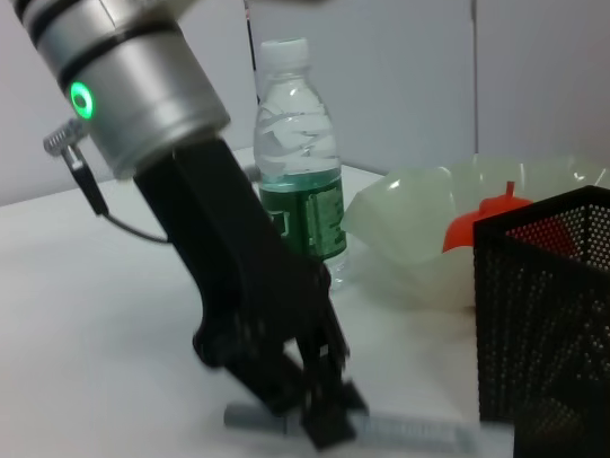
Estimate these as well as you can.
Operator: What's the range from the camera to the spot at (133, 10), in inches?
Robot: The spot at (133, 10) sits about 10.3 inches away.
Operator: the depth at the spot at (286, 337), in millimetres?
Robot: It's about 270 millimetres away.
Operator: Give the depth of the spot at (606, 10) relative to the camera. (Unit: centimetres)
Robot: Around 49.1 centimetres.
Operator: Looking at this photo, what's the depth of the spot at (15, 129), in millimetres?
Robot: Approximately 801 millimetres.
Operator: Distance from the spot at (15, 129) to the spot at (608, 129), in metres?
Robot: Approximately 0.634 metres.
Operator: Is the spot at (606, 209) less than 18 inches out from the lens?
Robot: Yep
